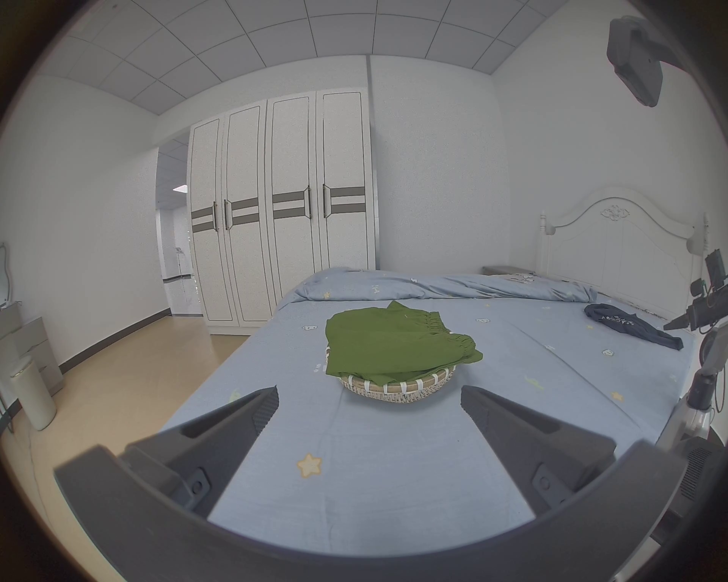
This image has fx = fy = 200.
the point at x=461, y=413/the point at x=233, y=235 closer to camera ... the point at x=461, y=413
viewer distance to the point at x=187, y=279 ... 2.1 metres
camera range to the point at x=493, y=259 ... 1.9 metres
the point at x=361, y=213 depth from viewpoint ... 1.3 metres
